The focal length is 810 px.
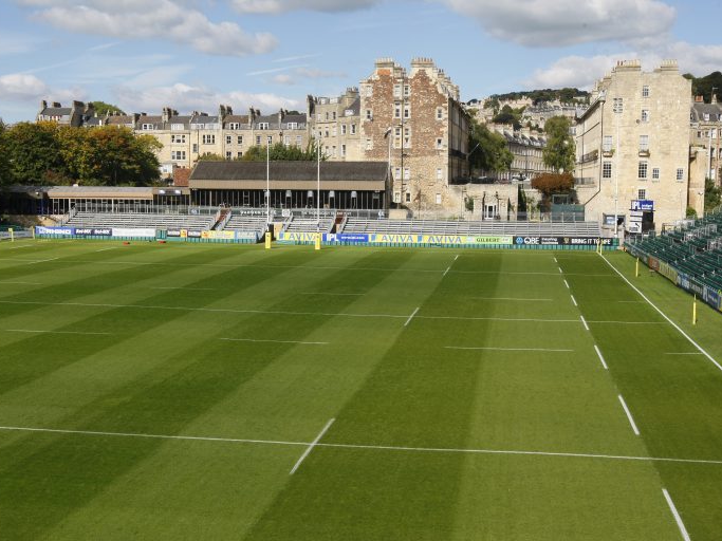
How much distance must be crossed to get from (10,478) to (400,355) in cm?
1571

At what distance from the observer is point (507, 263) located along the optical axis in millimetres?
62307

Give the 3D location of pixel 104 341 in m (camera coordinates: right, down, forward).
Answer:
(-10.44, 2.90, 33.25)

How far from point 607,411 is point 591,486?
241 inches

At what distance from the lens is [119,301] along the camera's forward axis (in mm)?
42850

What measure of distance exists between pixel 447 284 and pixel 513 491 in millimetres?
32324

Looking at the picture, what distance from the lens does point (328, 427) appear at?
22.6 metres

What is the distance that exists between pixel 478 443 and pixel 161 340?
16.7 meters

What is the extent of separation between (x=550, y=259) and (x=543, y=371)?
1499 inches

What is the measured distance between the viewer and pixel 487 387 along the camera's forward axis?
26.8 m

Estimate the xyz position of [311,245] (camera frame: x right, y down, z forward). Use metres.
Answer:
(-4.69, -2.35, 77.08)

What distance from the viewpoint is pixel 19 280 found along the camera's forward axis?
50508mm

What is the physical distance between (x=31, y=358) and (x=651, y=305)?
30.3m

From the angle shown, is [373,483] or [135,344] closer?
[373,483]

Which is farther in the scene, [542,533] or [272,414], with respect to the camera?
[272,414]

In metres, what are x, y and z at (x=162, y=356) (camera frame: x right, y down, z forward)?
(-7.49, 3.25, 30.80)

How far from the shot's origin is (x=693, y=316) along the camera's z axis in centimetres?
3786

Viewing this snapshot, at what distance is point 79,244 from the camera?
76213mm

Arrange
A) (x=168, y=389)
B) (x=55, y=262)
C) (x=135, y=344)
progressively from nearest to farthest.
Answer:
(x=168, y=389) < (x=135, y=344) < (x=55, y=262)

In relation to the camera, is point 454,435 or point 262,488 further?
point 454,435

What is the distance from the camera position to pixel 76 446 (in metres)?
21.2

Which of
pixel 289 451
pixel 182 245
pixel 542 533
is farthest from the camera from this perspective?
pixel 182 245

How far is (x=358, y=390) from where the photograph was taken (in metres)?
26.4
